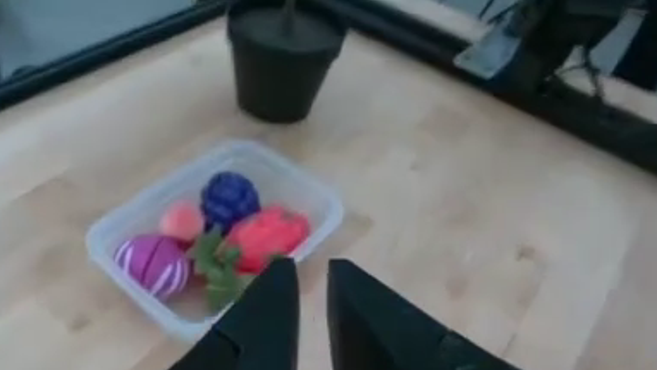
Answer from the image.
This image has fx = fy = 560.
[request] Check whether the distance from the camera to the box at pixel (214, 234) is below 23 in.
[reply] yes
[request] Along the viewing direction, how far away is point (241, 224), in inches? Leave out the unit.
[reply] 16.3
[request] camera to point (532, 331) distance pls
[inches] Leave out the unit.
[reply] 17.9
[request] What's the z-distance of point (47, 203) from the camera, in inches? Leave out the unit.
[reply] 17.5
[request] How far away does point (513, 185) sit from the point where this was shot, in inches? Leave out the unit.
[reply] 23.3
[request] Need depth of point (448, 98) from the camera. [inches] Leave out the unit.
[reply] 27.2
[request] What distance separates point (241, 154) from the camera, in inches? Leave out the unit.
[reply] 18.3
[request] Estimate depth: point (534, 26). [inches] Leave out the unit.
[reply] 26.3
